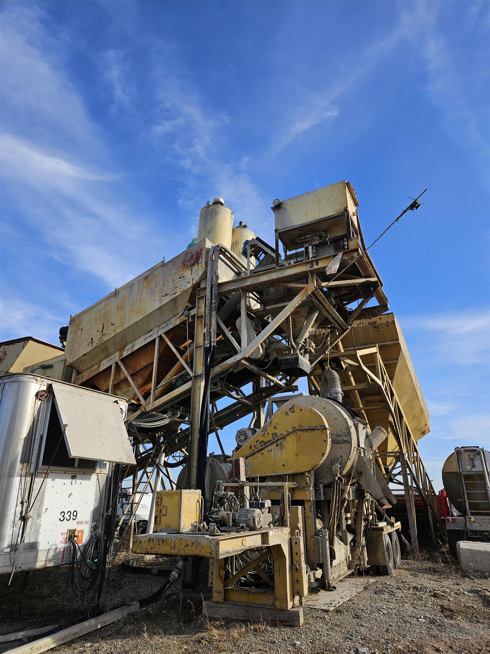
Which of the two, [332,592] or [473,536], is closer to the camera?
[332,592]

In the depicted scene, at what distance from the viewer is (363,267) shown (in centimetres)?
955

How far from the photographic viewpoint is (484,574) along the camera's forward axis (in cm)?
873

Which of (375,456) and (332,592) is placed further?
(375,456)

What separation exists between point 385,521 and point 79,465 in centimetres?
700

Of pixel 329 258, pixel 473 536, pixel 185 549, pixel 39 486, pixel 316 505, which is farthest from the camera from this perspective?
pixel 473 536

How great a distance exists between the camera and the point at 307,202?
10.0 metres

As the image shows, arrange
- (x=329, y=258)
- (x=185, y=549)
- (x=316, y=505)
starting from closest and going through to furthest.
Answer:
(x=185, y=549)
(x=316, y=505)
(x=329, y=258)

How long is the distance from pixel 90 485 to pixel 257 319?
6135 mm

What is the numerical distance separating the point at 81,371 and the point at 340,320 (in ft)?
23.1

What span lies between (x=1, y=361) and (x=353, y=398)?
1078 cm

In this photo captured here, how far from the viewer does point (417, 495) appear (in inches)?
688

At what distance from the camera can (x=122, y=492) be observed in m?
16.5

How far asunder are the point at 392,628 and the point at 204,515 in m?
2.93

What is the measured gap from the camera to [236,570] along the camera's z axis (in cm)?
618

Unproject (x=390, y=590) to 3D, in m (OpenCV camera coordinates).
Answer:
(2.36, 4.29, 7.14)

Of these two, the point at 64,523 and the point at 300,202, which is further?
the point at 300,202

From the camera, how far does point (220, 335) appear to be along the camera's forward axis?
11.6 m

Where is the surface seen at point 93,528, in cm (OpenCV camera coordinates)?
(-223, 296, 645)

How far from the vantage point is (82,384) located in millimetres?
11930

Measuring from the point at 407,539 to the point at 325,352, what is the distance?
7.47 m

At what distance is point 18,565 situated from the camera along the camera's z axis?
17.3ft

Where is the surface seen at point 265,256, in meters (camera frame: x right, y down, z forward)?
(0.53, -1.83, 11.42)
